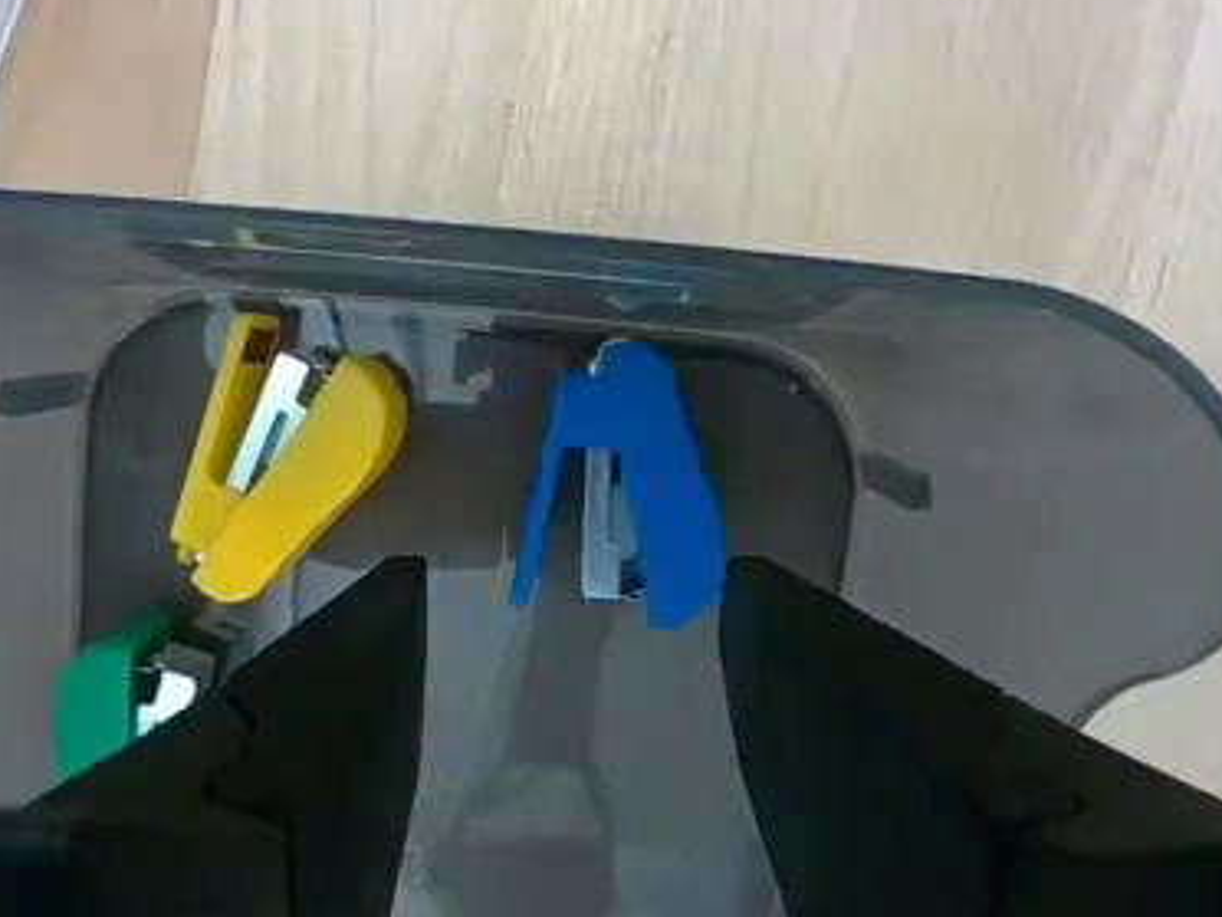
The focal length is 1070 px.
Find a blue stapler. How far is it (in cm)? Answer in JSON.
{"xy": [655, 527], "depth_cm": 14.9}
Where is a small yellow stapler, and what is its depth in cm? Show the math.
Pixel: (300, 438)
Edge pixels: (247, 600), (321, 365)
Span in the image = sqrt((321 - 247)**2 + (600 - 365)**2) = 246 px
Physical span ~ 3.7 cm
Depth = focal length * physical span / span in the image = 1070 * 3.7 / 246 = 16.1 cm
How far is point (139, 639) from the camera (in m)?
0.166
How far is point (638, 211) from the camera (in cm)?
16.1
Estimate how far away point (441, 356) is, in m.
0.166
